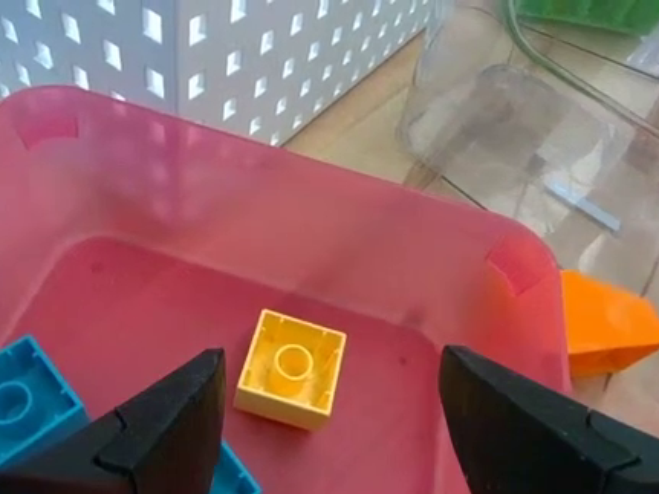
1. Gripper-to-translucent pink plastic tray at 109,230 alignment offset, please.
left by 0.088 m, up by 0.003 m
2. how much to nudge the hand left or right for the yellow square plastic brick at 289,377
left by 0.011 m
3. Determine the axial distance between the fingertips and the yellow square plastic brick at 289,377.
0.048 m
4. Depth of the translucent pink plastic tray at 109,230 from the viewer?
0.211 m
5. Find how much the yellow square plastic brick at 289,377 is above or below the end effector axis, per the wrist camera.
down by 0.031 m
